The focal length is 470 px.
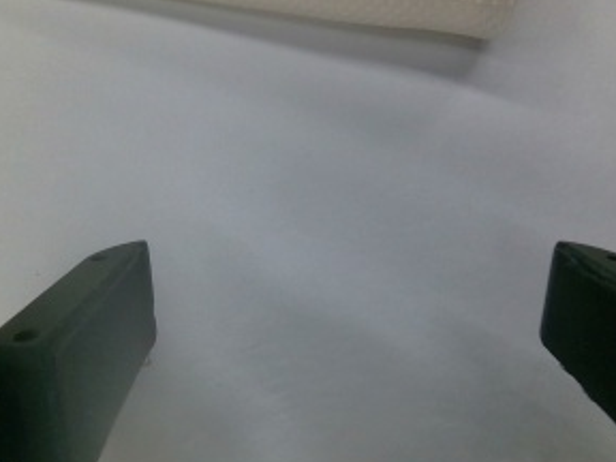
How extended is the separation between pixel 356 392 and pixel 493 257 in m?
0.06

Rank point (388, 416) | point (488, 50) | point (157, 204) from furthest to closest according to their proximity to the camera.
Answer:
point (488, 50), point (157, 204), point (388, 416)

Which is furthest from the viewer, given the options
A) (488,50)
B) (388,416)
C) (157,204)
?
(488,50)

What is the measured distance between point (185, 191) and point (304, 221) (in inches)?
1.54

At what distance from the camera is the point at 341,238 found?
0.447 feet

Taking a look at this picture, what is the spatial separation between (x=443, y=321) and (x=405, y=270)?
0.02 metres

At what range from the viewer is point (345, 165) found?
0.15m

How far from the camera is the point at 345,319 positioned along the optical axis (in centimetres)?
12.5

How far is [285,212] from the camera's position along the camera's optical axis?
141 mm

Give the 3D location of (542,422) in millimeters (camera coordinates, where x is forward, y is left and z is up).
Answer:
(112, -57, -47)

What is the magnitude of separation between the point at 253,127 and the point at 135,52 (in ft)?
0.19

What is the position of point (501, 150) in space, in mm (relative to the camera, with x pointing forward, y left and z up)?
(149, -62, 26)

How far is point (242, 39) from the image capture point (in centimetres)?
17.5

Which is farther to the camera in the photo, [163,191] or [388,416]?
[163,191]

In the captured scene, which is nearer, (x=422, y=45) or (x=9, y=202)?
(x=9, y=202)

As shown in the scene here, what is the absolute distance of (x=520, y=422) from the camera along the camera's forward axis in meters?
0.11

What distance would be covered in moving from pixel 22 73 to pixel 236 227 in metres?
0.11

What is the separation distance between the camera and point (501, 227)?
137 mm

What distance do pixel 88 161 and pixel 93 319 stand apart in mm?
95

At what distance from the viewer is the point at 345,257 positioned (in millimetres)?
134

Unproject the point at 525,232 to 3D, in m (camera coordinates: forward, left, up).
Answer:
(0.136, -0.063, 0.000)

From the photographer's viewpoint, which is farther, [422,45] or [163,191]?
[422,45]

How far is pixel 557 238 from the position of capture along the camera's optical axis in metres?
0.14
